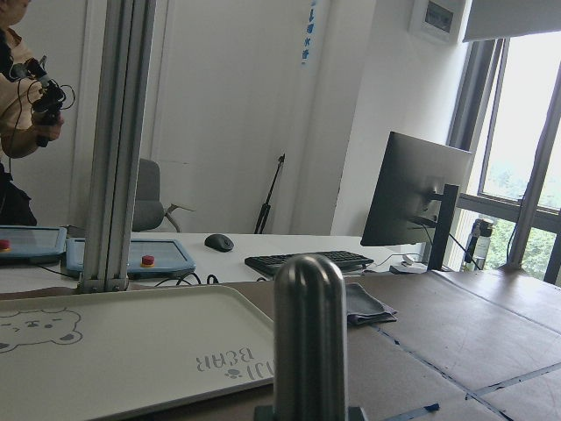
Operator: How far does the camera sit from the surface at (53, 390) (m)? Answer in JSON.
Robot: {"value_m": 0.40}
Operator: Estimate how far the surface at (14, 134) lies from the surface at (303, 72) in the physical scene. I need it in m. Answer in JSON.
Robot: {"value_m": 1.70}
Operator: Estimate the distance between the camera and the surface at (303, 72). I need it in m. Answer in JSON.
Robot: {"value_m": 2.60}
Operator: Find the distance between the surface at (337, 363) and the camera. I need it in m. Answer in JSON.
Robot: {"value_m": 0.11}
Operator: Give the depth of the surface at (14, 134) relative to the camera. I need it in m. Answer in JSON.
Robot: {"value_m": 1.44}
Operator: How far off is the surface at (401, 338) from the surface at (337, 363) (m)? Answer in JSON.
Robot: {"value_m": 0.60}
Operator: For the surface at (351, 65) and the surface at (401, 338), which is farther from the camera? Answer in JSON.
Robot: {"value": "surface at (351, 65)"}
